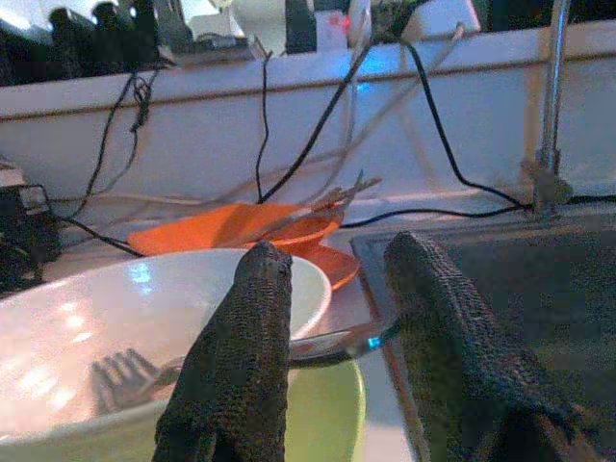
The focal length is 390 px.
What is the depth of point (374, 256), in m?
0.423
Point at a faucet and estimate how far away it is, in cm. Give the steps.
Position in the image: (546, 196)
Edges: (550, 30), (551, 216)
Apparent size = sqrt((551 - 550)**2 + (216 - 30)**2) = 186 px
True size ~ 22.0 cm
Distance = focal length * true size / apparent size = 390 * 22.0 / 186 = 46.1 cm
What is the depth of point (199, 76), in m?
0.492
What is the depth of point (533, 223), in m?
0.480
